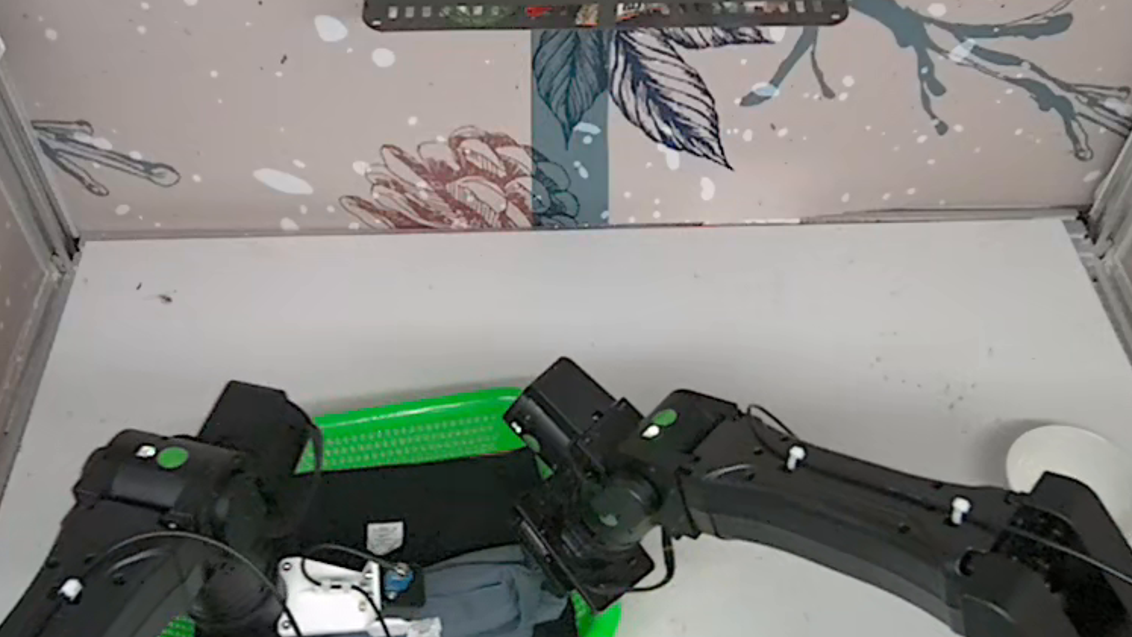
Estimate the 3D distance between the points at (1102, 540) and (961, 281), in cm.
71.8
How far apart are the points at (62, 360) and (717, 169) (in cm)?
73.5
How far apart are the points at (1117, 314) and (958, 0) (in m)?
0.39
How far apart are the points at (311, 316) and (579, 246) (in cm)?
31.3
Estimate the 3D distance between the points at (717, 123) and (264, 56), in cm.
49.0
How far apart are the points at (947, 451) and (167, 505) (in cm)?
75.6
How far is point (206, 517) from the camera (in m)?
0.56
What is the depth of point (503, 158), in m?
1.23
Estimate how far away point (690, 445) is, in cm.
65.2
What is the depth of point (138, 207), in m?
1.25
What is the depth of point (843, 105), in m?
1.20
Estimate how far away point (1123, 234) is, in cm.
124.5
